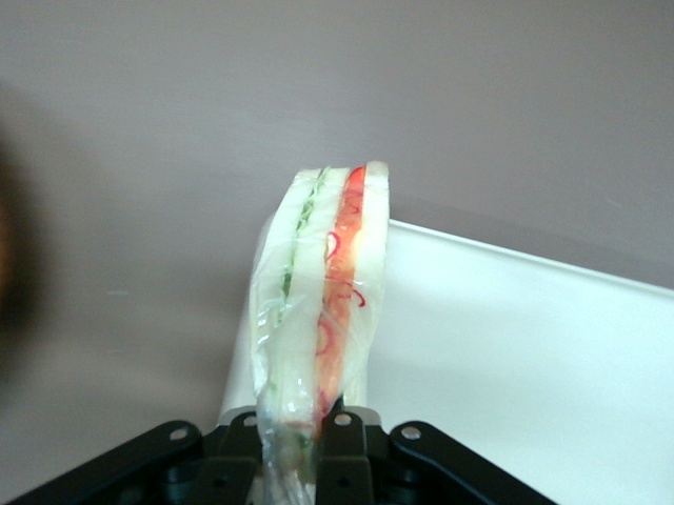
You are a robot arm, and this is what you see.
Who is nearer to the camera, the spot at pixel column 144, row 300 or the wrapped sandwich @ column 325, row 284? The wrapped sandwich @ column 325, row 284.
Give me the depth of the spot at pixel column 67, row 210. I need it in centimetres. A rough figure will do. Approximately 29 cm.
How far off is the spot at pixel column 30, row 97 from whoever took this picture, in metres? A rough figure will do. Approximately 0.28 m.
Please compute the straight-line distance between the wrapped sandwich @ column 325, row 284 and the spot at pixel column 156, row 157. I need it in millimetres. Approximately 210 mm.
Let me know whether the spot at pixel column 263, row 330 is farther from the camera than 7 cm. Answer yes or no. Yes.
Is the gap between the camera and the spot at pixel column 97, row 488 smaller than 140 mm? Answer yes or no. Yes.
